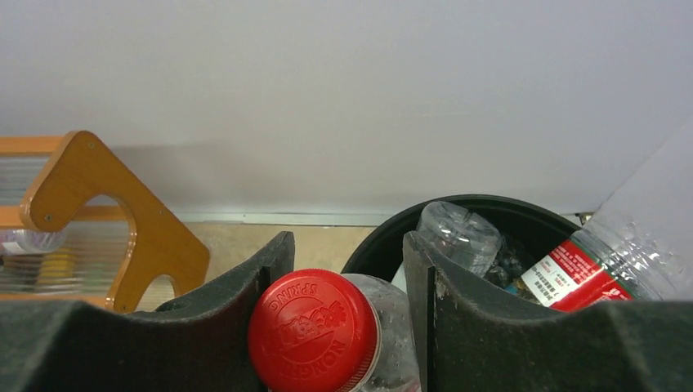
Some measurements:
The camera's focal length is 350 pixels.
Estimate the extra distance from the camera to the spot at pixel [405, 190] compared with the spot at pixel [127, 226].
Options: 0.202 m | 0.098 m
0.098 m

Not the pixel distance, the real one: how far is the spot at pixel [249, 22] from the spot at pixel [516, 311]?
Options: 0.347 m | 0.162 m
0.347 m

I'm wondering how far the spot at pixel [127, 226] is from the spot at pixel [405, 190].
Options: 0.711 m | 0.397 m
0.397 m

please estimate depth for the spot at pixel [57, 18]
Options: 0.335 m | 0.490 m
0.335 m

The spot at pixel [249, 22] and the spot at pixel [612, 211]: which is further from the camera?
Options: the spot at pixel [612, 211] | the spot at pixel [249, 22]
the spot at pixel [612, 211]

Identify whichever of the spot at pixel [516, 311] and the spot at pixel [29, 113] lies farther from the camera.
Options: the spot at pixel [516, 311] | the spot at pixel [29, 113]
the spot at pixel [29, 113]

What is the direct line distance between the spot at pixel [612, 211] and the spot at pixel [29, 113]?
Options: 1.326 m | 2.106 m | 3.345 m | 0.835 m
0.835 m

